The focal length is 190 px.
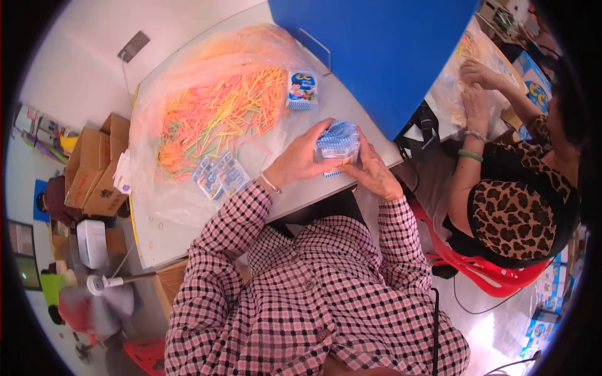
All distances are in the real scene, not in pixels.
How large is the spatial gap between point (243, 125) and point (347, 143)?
0.853 ft

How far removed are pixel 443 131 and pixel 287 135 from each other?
36.6 cm

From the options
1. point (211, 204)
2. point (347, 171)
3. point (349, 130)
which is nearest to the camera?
point (349, 130)

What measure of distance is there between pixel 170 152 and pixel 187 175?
4.28 inches

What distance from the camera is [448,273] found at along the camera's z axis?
71.6 cm

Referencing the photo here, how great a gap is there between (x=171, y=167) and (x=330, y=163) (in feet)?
1.45

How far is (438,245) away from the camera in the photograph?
61.3 centimetres

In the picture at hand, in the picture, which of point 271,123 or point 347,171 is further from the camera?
point 271,123

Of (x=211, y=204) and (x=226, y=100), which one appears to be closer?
(x=211, y=204)

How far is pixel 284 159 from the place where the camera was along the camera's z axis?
314mm

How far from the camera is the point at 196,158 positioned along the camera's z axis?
1.466ft

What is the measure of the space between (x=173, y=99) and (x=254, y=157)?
352 millimetres

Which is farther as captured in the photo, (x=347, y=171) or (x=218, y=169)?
(x=218, y=169)

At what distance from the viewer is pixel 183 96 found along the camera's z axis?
450mm

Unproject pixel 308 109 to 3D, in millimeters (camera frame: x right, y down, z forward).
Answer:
(17, -174, 405)

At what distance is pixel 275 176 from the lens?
313 mm

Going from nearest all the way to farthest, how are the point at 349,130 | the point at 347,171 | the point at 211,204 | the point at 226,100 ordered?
the point at 349,130
the point at 347,171
the point at 211,204
the point at 226,100

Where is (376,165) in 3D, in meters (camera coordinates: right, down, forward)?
(0.132, -0.037, 0.314)

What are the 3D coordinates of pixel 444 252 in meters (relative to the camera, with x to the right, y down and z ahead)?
(0.568, 0.259, 0.571)

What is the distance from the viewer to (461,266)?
18.74 inches

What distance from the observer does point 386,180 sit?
0.31 metres

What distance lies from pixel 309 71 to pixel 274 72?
0.300 feet

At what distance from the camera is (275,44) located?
0.35 meters
